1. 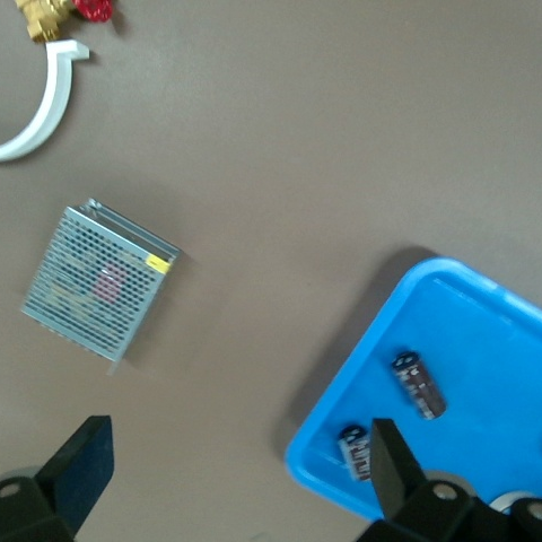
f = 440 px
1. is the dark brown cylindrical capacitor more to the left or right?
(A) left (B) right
B
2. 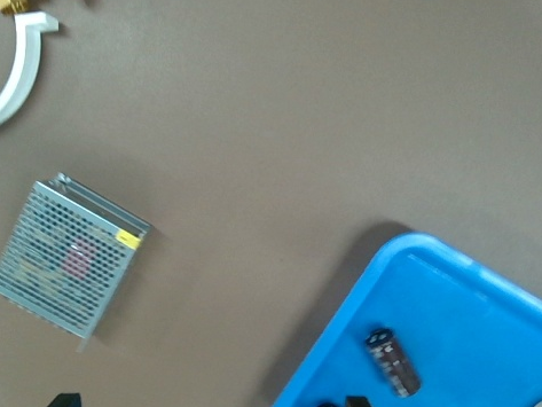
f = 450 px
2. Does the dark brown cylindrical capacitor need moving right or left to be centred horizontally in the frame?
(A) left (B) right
A
